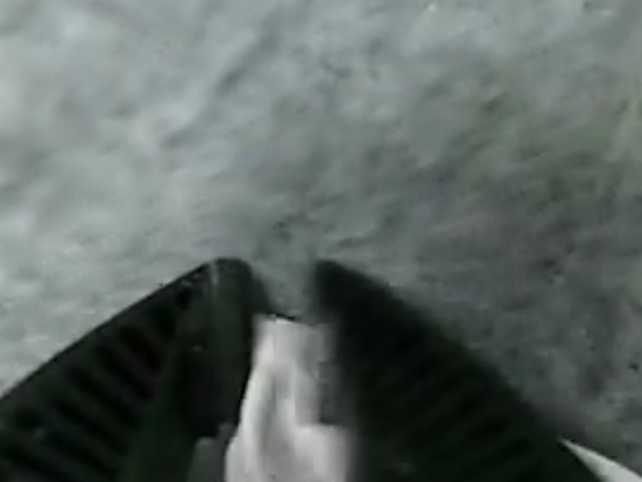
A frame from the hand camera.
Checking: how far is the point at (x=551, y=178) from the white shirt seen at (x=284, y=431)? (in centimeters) approx 4.1 cm
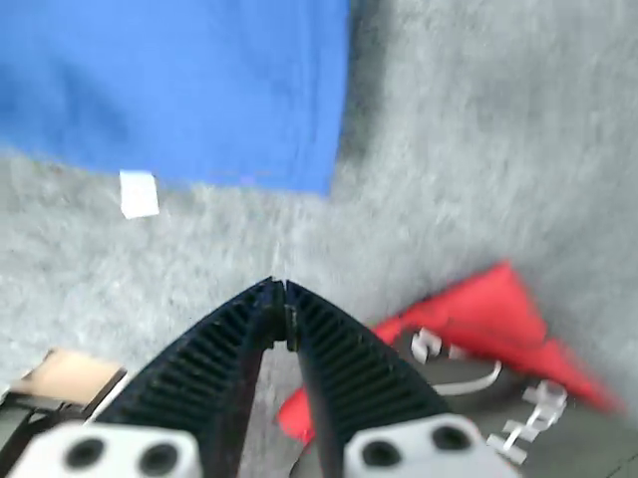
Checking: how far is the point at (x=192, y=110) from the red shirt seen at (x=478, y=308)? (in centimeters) approx 15.1 cm
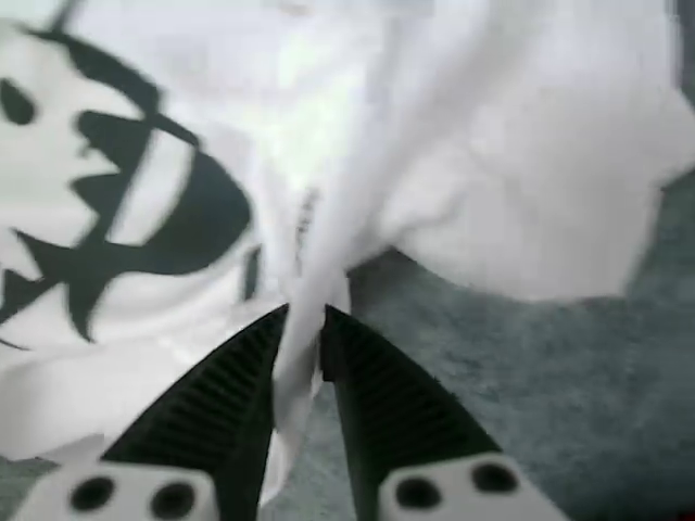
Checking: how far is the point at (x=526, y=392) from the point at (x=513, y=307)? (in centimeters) approx 4.0 cm
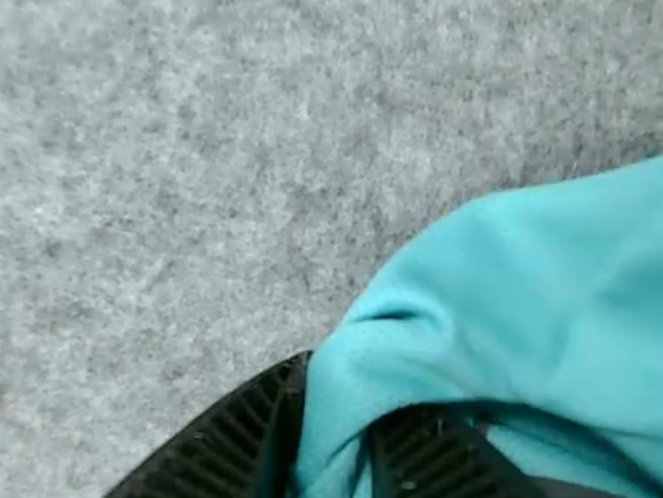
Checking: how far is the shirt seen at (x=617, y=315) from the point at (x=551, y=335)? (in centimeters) approx 1.3 cm
